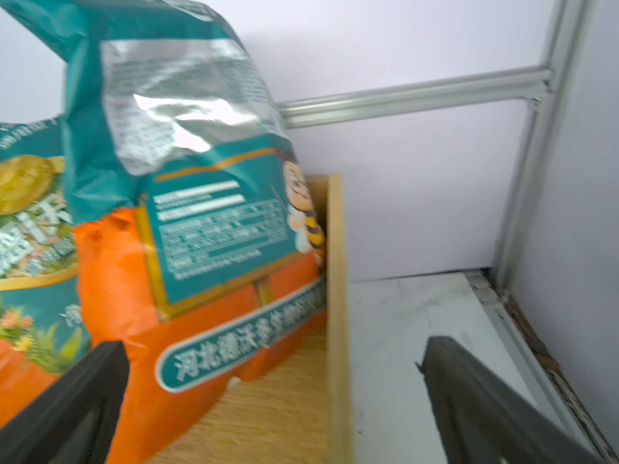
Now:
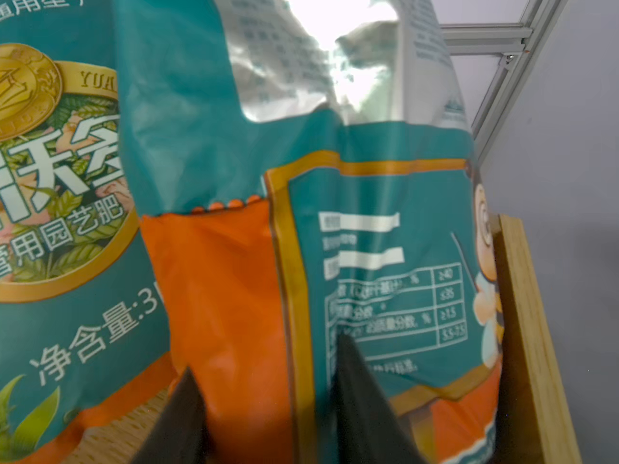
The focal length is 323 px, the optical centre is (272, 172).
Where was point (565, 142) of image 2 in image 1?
[611, 183]
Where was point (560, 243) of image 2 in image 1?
out of view
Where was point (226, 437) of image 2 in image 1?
moved
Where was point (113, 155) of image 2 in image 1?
hidden
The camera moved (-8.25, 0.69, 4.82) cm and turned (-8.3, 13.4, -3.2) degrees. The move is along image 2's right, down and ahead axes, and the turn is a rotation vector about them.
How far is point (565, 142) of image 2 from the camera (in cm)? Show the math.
Match in image 1: (611, 183)
Lens distortion: small
With the camera's turn undone = (611, 183) rotated by (8.3, -13.4, 3.2) degrees = (482, 152)
Disparity in x = 482 - 565 = -83 px
Pixels from centre = 482 - 272 = 210 px
Depth = (focal length * move right - pixels from centre * move ahead) / disparity = (323 * (-8.25) - 210 * 4.82) / (-83) = (-2664.75 - 1012.2) / (-83) = -3676.95 / (-83) = 44.3 cm
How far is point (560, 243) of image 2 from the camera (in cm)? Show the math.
Match in image 1: out of view, so can't triangulate
Depth by eye ~ 46.3 cm
